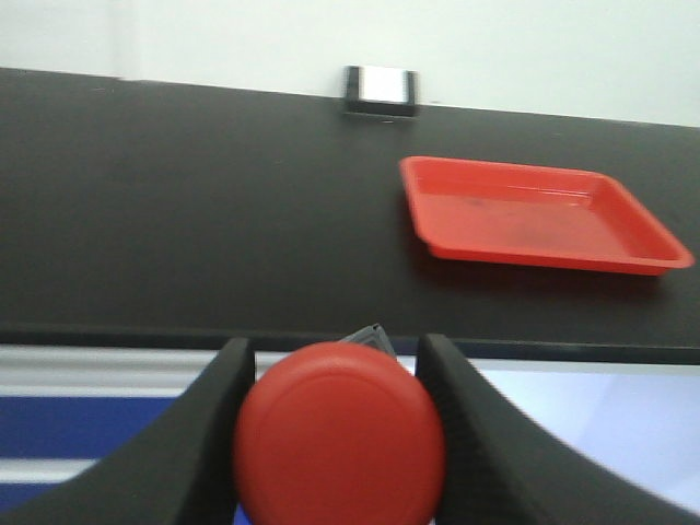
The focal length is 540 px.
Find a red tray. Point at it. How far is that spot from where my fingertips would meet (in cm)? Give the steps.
Where the fingertips would meet: pixel (341, 373), depth ≈ 12.0 cm
Red tray: pixel (477, 210), depth ≈ 75.9 cm
Forward = object depth − fingertip depth = 75.9 − 12.0 = 63.9 cm
Right of the fingertips ≈ 19.2 cm
Down from the fingertips ≈ -6.9 cm
Straight-line distance = √(forward² + right² + down²) = √(63.9² + 19.2² + (-6.9)²) = 67.1 cm
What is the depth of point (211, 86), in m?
1.120
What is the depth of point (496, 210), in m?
0.765
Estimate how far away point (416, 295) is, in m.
0.579
